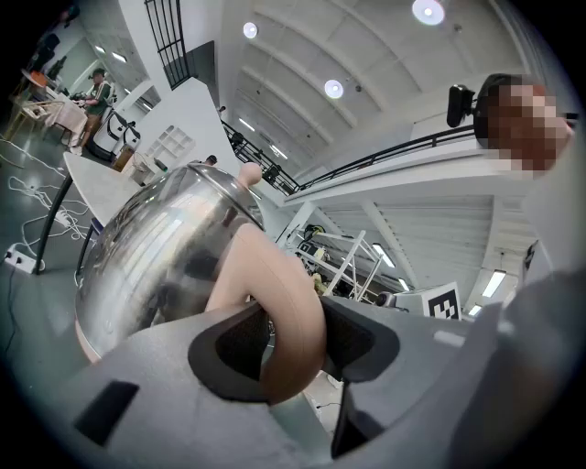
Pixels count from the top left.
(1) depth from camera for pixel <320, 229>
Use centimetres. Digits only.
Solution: 241.7
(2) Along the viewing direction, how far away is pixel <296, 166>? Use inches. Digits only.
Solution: 312.5
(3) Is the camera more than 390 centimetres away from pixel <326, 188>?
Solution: No.
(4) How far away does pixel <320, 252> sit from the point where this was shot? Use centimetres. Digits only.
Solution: 201.3
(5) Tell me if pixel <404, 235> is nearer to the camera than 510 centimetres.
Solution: Yes.
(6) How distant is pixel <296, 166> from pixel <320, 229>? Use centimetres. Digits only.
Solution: 680.4
